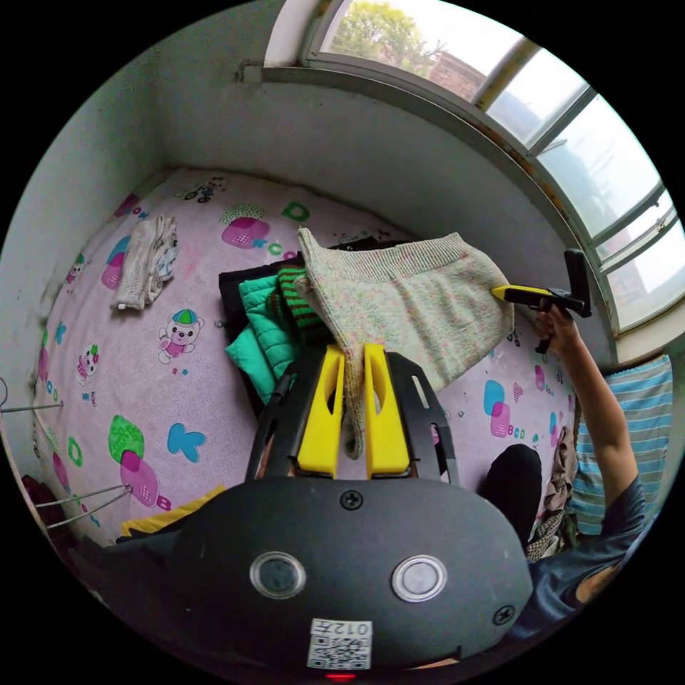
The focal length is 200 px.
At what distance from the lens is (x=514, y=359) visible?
0.62m

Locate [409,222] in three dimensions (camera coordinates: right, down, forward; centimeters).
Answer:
(21.9, -41.6, 56.7)

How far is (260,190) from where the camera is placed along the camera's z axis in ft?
1.63

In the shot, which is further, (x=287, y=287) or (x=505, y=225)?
(x=505, y=225)

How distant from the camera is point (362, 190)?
504 millimetres

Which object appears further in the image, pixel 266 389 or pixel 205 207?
pixel 205 207

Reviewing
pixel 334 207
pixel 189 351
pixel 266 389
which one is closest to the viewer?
pixel 266 389

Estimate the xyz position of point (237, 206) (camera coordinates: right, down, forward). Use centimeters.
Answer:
(-31.5, -42.2, 46.2)

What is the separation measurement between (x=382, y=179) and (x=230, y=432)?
741 millimetres

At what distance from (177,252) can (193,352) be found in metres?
0.29

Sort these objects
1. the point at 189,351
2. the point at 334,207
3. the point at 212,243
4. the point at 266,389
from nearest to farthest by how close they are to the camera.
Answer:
the point at 266,389
the point at 189,351
the point at 212,243
the point at 334,207

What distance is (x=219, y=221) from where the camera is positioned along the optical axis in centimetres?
43.5

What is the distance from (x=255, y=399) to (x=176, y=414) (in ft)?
0.65

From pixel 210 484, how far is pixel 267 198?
764mm

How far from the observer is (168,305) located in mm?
350

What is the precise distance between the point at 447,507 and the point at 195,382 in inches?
17.15

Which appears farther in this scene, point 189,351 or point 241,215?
point 241,215

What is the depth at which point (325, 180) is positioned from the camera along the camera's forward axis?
1.632ft

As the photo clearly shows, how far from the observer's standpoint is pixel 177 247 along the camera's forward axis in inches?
15.05

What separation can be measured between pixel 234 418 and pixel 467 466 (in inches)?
24.20

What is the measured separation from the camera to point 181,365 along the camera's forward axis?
33.1 centimetres

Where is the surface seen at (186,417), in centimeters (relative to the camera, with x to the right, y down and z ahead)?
(-31.0, 13.5, 31.1)

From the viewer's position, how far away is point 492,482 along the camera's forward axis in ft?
1.34
